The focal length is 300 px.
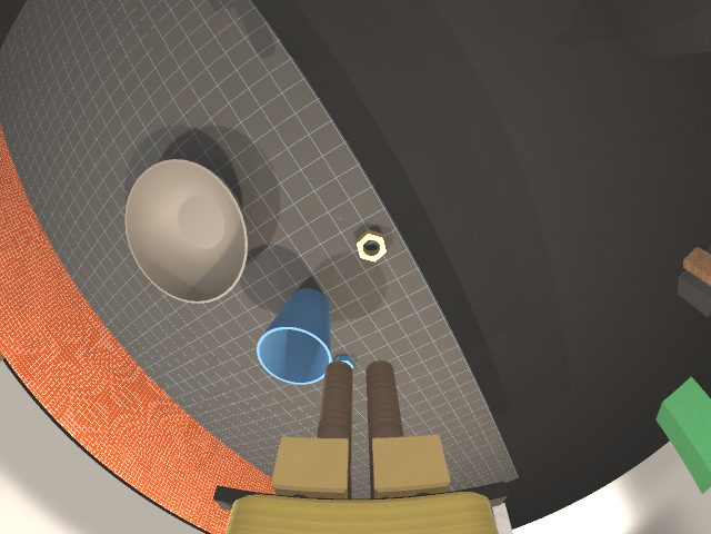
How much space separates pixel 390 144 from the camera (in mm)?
891

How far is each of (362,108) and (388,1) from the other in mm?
385

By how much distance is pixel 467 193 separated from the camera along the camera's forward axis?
945 millimetres

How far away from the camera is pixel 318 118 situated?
31.5 cm

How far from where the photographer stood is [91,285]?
1.386 feet

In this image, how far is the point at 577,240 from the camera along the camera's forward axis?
0.991 m

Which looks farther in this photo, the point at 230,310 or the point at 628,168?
the point at 628,168

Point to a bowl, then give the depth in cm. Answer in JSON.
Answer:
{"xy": [187, 230], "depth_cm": 37.1}

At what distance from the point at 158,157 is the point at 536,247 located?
1.174 meters

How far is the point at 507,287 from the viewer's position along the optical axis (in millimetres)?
1085

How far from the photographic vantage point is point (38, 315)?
37.4 centimetres

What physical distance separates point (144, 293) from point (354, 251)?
14.15 inches

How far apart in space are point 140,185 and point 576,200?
128.2 centimetres

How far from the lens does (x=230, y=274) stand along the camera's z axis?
1.187 ft

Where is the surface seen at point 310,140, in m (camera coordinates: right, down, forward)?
(-0.052, -0.145, 0.326)

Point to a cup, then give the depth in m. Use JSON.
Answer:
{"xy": [298, 347], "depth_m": 0.384}

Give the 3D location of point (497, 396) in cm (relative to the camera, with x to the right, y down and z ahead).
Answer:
(72.9, 66.6, 134.5)

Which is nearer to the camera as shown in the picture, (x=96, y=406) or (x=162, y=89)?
(x=162, y=89)

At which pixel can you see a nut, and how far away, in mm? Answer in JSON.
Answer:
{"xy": [373, 253], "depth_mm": 372}

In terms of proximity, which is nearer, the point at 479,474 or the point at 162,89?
the point at 162,89
